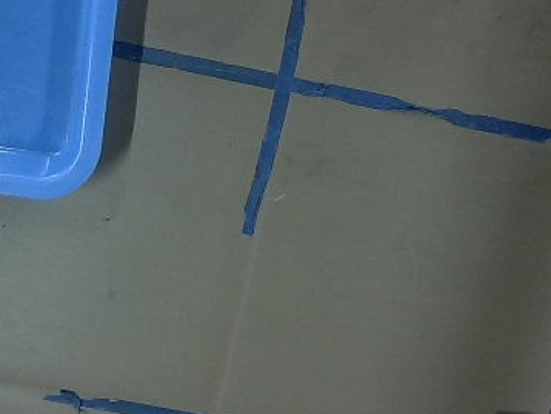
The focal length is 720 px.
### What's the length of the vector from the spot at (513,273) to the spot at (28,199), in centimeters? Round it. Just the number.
33

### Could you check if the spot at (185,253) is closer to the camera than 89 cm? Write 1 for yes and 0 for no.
1

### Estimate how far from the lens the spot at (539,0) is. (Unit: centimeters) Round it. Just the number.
46

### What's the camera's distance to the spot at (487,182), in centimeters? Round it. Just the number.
48

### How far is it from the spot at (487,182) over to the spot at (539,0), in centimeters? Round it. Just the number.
12

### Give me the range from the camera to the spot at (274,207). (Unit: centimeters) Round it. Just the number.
47

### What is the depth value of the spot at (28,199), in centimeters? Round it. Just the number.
45

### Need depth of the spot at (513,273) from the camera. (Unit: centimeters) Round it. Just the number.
50

